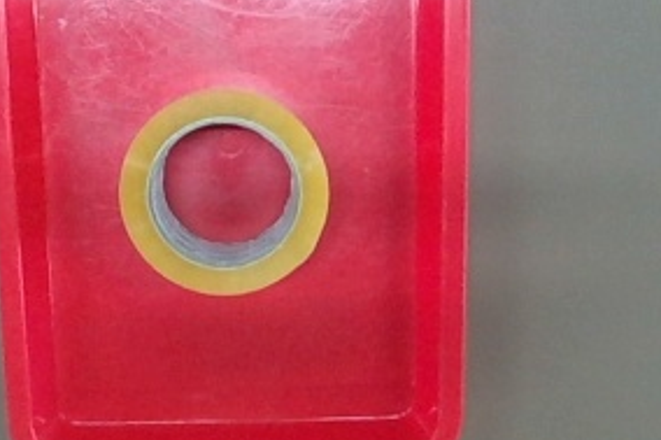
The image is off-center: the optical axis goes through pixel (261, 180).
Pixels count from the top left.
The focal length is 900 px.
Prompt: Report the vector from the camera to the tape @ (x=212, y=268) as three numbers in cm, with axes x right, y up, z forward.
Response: (-2.7, -4.8, 48.8)

